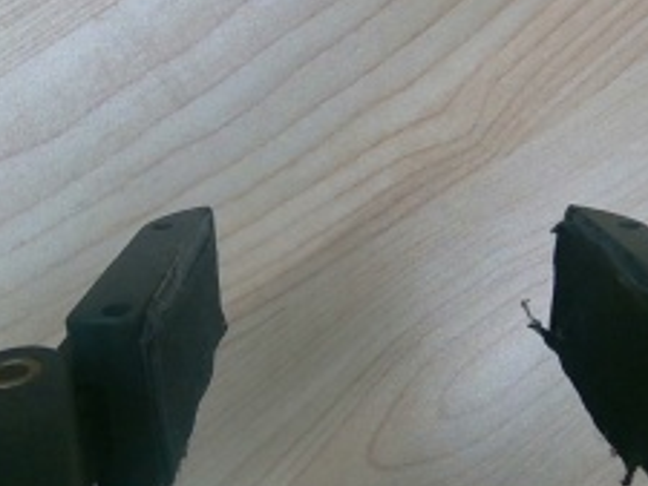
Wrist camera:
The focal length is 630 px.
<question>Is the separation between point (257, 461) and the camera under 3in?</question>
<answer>No.</answer>
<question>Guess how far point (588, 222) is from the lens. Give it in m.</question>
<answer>0.098m.</answer>
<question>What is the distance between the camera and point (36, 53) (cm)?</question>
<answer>16.0cm.</answer>
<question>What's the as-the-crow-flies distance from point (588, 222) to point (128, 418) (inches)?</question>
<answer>2.9in.</answer>
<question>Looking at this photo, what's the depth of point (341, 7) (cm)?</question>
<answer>16.3cm.</answer>
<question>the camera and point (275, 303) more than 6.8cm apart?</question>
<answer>Yes.</answer>
